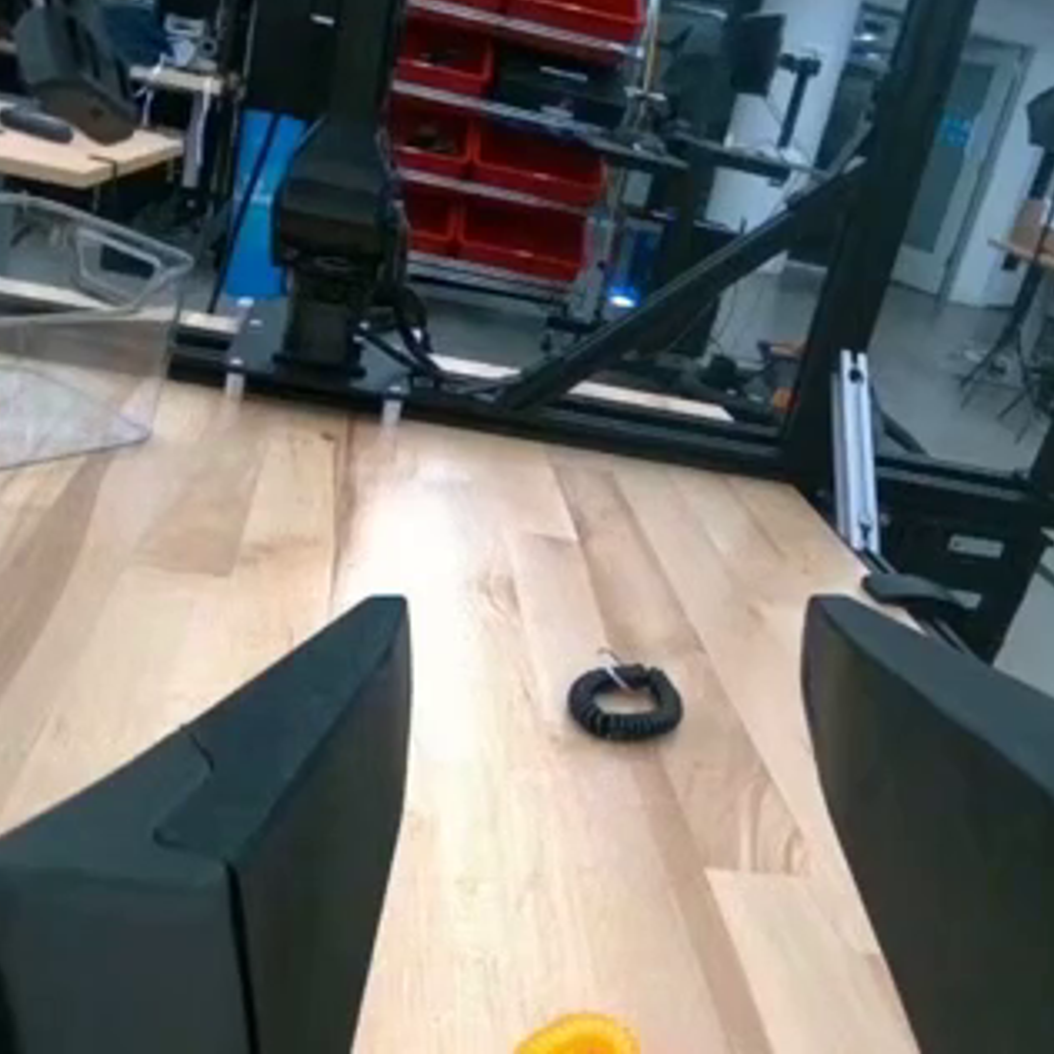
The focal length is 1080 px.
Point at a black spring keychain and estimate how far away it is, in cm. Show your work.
Location: (622, 725)
Opposite edges: (576, 685), (677, 721)
Size in pixels = sqrt((677 - 576)^2 + (721 - 685)^2) = 107 px
Physical size: about 4.5 cm
Distance = focal length * physical size / size in pixels = 1080 * 4.5 / 107 = 45.4 cm
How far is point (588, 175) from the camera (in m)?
3.890
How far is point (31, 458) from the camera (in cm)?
57.3
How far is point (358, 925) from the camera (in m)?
0.086
